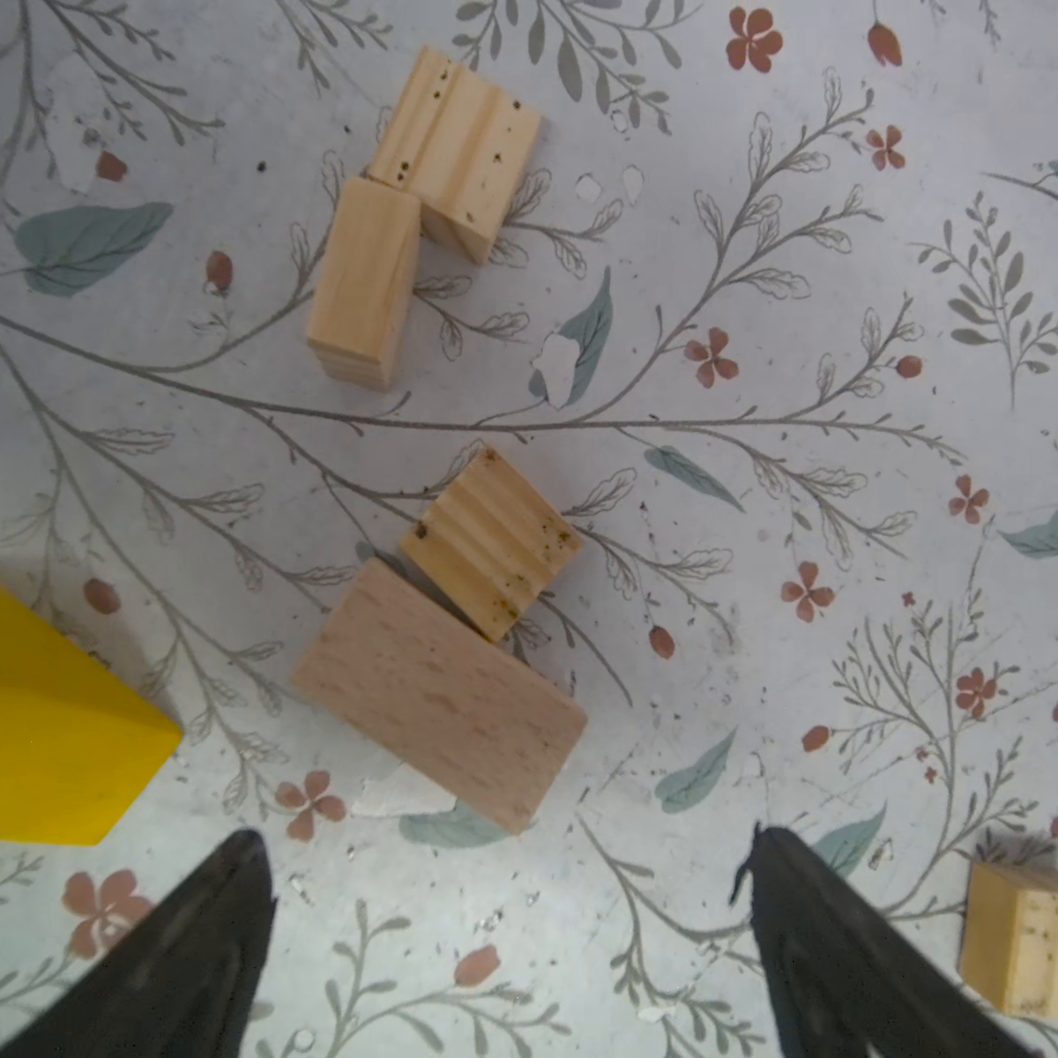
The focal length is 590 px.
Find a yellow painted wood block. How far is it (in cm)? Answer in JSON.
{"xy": [4, 740], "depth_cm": 10.5}
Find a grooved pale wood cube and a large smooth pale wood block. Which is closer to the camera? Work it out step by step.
Grooved pale wood cube: at (1033, 957), depth ≈ 15.0 cm
Large smooth pale wood block: at (439, 696), depth ≈ 12.6 cm
Compare the depths: 12.6 < 15.0
Closer: large smooth pale wood block
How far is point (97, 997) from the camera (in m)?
0.06
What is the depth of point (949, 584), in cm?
16.4
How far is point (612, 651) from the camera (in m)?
0.15
